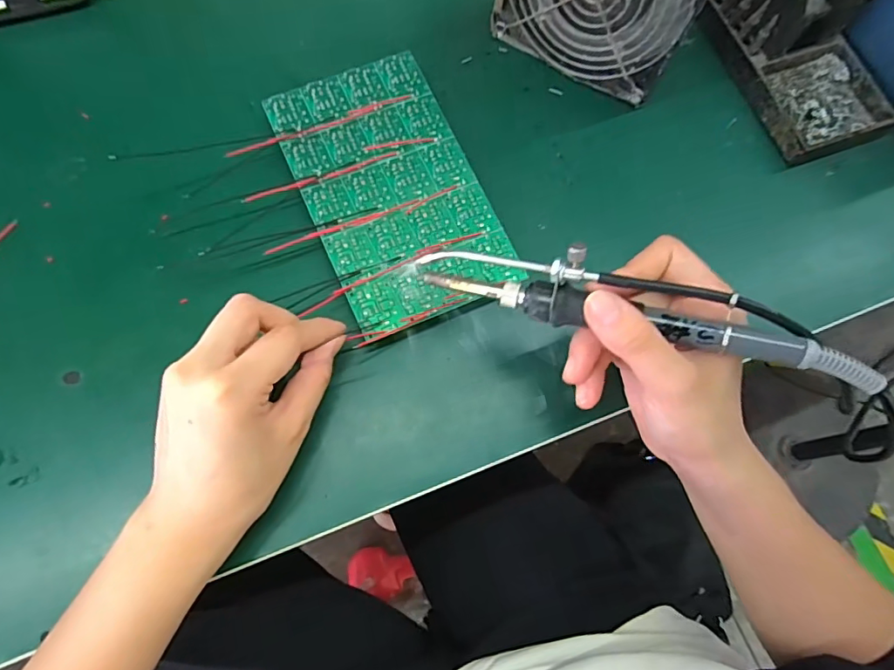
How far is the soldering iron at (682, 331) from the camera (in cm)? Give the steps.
Opposite edges: (413, 265), (871, 367)
Physical span across the line of sight ≈ 21.4 cm
Span in the image = √((871 − 413)² + (367 − 265)²) = 469 px
Focal length ≈ 510 px
Depth = focal length × physical span / span in the image = 510 × 21.4 / 469 = 23.3 cm
